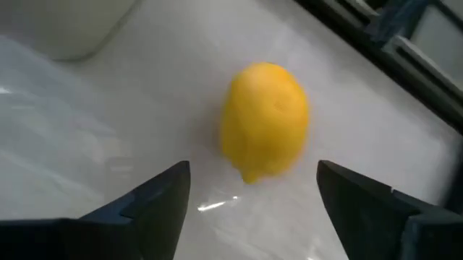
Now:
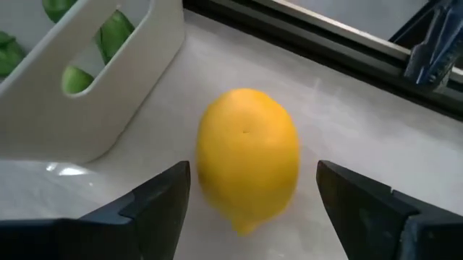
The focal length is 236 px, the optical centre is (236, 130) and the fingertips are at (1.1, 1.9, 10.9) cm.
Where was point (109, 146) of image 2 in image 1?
[87, 53]
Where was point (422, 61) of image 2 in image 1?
[380, 22]
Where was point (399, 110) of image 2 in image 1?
[347, 55]
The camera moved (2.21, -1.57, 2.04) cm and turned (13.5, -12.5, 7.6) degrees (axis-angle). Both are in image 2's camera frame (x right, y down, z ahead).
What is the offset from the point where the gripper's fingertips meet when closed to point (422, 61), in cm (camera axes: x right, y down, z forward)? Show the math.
In image 1: (380, 22)
Lens distortion: small, but the parallax is too slight for a reliable depth
Depth by eye ≈ 14.2 cm
Right of the camera ≈ 11.4 cm
Down from the camera ≈ -4.2 cm
Offset = (right, down, depth) - fingertips = (11.4, -4.2, 14.2) - (1.1, 1.9, 10.9) = (10.3, -6.1, 3.3) cm
Between the fingers? no
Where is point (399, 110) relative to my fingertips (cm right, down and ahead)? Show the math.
In image 1: (347, 55)
Lens distortion: too large to triangulate
Depth by eye ≈ 16.2 cm
Right of the camera ≈ 11.4 cm
Down from the camera ≈ -1.4 cm
Offset = (right, down, depth) - fingertips = (11.4, -1.4, 16.2) - (1.1, 1.9, 10.9) = (10.3, -3.3, 5.3) cm
Between the fingers? no
